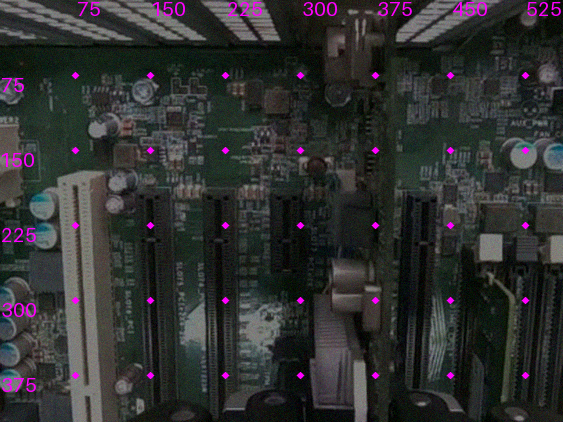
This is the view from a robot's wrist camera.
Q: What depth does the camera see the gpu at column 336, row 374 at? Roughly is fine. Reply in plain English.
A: In camera coordinates, the gpu at column 336, row 374 has a depth of 5 inches.
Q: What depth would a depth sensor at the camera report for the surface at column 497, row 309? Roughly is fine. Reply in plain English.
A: The surface at column 497, row 309 sits 6 inches from the camera.
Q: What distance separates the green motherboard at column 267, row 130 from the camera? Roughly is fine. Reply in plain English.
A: The green motherboard at column 267, row 130 lies at roughly 7 inches from the camera.
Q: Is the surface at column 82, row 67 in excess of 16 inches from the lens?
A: no
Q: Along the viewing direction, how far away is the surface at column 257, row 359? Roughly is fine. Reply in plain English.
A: The z-distance from the camera to the surface at column 257, row 359 is 7 inches.
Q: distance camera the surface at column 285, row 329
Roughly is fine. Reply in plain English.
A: The depth of the surface at column 285, row 329 is 7 inches.
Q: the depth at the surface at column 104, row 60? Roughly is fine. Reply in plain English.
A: In camera coordinates, the surface at column 104, row 60 has a depth of 7 inches.
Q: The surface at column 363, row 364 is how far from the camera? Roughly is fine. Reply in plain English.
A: The z-distance from the camera to the surface at column 363, row 364 is 5 inches.
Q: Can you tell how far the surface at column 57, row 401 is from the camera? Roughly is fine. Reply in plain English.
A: The range from the camera to the surface at column 57, row 401 is 7 inches.
